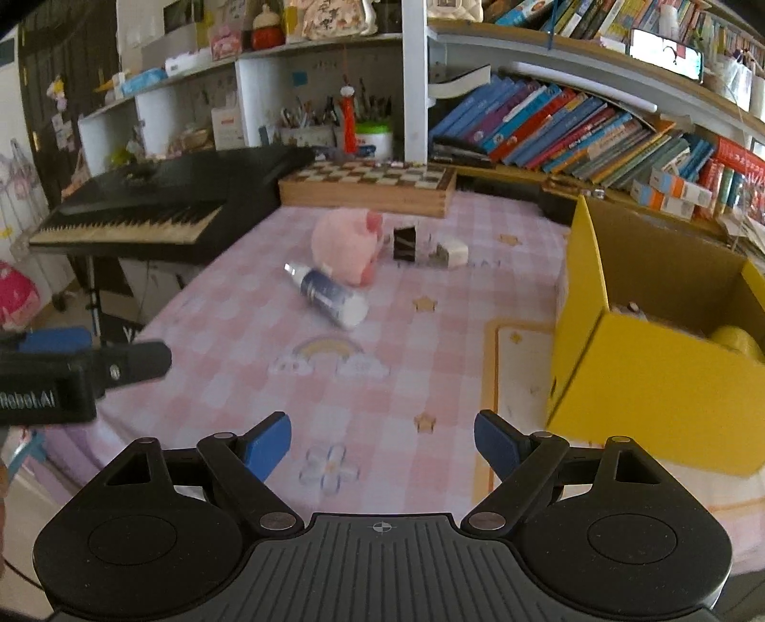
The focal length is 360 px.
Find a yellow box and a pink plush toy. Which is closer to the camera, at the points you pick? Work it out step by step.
Yellow box: at (651, 381), depth ≈ 17.4 cm
Pink plush toy: at (346, 238), depth ≈ 35.3 cm
Compare the depths: 17.4 < 35.3
Answer: yellow box
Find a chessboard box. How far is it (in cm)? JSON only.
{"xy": [410, 188], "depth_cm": 50.7}
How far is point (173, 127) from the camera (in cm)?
85.1
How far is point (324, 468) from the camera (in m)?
0.229
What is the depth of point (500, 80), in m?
0.537
